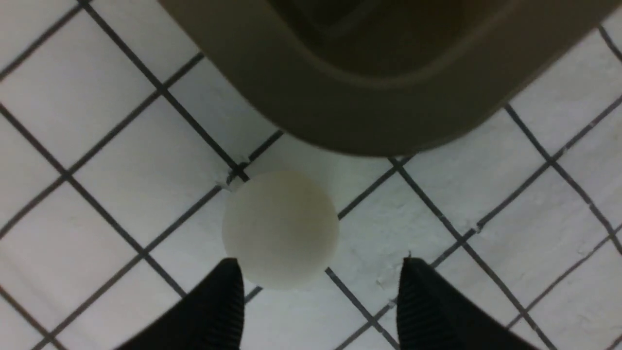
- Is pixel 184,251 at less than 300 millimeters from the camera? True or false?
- true
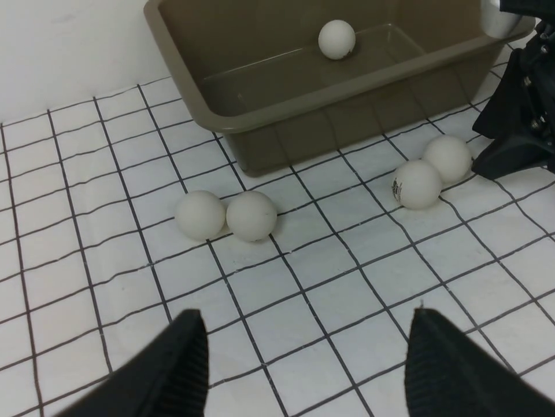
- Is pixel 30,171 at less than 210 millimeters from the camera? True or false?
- false
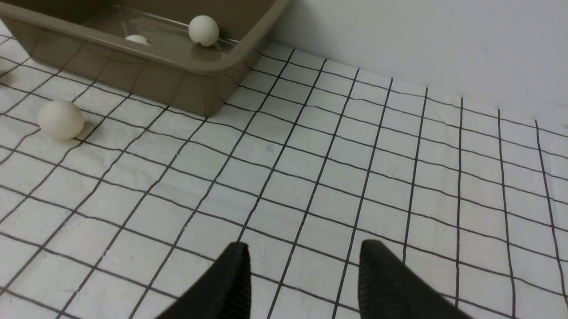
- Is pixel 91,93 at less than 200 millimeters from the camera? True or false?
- false
